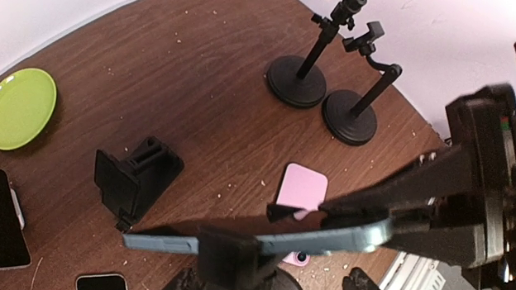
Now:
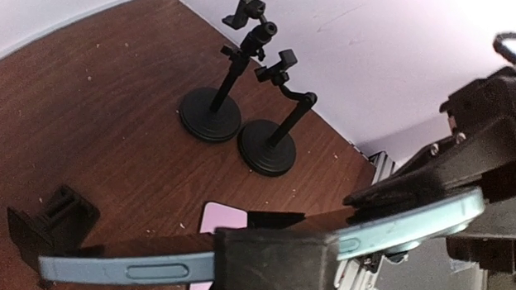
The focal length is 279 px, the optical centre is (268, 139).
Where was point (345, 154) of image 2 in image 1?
[422, 133]
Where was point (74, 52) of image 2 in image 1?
[163, 17]
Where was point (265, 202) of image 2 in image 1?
[343, 169]
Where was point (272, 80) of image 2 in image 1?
[359, 50]
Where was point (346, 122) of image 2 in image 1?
[425, 102]
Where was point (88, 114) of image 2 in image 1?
[177, 73]
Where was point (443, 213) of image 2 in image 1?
moved
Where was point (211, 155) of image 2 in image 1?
[296, 119]
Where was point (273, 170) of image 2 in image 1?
[354, 139]
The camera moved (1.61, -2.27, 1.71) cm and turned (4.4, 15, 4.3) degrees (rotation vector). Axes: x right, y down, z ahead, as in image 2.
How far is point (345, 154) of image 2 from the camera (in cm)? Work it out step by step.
Same point in image 1: (422, 133)
Lens distortion: too large to triangulate
Estimated depth ≈ 60.1 cm
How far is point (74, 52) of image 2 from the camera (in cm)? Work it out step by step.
Same point in image 1: (163, 17)
Lens distortion: too large to triangulate
Estimated depth ≈ 41.7 cm
